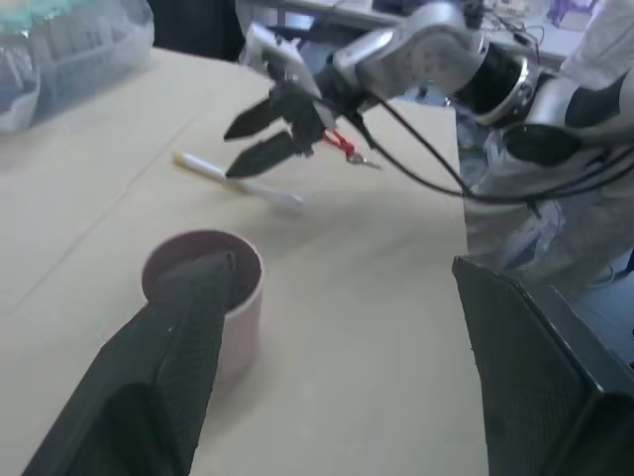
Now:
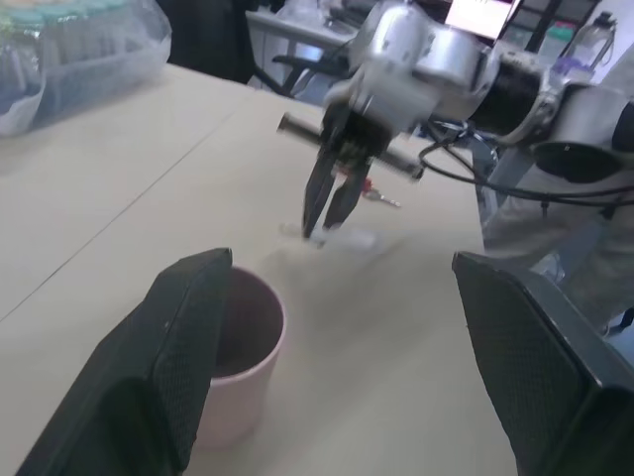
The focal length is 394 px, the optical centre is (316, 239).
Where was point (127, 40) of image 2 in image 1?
[112, 29]
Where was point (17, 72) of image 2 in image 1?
[13, 72]
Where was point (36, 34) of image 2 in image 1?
[25, 33]
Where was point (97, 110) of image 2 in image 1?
[92, 100]
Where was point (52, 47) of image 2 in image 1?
[43, 44]
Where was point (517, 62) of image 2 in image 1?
moved
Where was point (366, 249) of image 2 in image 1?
[349, 211]
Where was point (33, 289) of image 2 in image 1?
[51, 267]
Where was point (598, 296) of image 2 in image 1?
[596, 242]
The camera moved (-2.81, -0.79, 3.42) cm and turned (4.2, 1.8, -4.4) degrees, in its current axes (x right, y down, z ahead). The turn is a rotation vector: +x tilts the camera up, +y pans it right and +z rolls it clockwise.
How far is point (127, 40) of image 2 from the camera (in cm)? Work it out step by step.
In image 1: (112, 29)
Lens distortion: small
With the camera's turn undone = (112, 29) rotated by (-4.2, -1.8, 4.4) degrees = (119, 47)
Shift in x = 119 - 127 = -8 px, too small to triangulate
Depth by eye ≈ 55.2 cm
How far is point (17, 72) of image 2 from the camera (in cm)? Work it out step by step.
In image 1: (13, 72)
Lens distortion: small
With the camera's turn undone = (13, 72) rotated by (-4.2, -1.8, 4.4) degrees = (15, 79)
Shift in y = 79 - 72 = 7 px, too small to triangulate
Depth by eye ≈ 44.7 cm
